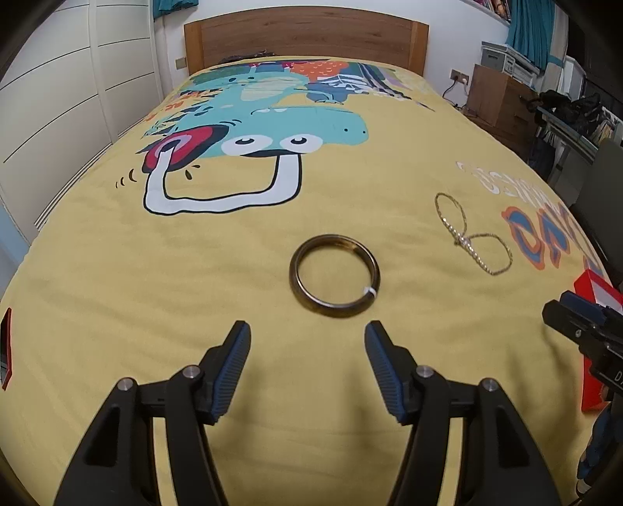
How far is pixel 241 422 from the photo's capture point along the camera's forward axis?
12.9 centimetres

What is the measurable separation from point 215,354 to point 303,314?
98 millimetres

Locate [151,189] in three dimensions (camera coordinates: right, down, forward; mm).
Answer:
(-239, -111, 296)

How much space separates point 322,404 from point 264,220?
17.7cm

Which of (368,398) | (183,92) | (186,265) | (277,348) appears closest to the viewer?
(368,398)

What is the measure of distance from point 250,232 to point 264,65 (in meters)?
1.160

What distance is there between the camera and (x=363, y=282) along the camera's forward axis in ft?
0.635

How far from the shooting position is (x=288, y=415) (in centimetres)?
13.4

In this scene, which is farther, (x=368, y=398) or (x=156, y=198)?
(x=156, y=198)

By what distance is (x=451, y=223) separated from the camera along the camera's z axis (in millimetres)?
235

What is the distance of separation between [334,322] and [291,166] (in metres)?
0.213

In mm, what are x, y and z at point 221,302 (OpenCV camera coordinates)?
(-71, 33, 185)

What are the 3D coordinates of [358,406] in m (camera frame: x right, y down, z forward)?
(0.034, 0.096, 0.137)

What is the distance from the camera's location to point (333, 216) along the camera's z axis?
24.0cm

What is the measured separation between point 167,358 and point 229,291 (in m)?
0.078

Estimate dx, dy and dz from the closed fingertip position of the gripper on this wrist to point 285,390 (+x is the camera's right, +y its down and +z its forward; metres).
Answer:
(-0.015, 0.052, 0.014)

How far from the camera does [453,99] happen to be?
1244 mm

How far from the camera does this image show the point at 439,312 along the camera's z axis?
175 mm

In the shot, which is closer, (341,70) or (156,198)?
(156,198)

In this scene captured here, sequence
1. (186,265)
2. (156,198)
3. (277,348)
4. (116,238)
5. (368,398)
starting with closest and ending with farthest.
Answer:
(368,398), (277,348), (186,265), (116,238), (156,198)

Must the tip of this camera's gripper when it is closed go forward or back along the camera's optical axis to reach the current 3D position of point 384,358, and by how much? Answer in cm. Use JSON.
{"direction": "back", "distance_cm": 4.4}

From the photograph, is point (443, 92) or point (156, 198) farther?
point (443, 92)

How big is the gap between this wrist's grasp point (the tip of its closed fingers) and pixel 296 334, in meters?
0.044

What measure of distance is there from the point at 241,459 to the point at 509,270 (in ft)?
0.999

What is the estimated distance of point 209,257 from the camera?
0.698ft

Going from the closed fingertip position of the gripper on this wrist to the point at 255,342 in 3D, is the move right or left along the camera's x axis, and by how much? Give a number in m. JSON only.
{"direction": "left", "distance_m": 0.038}

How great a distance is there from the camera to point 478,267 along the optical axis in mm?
199
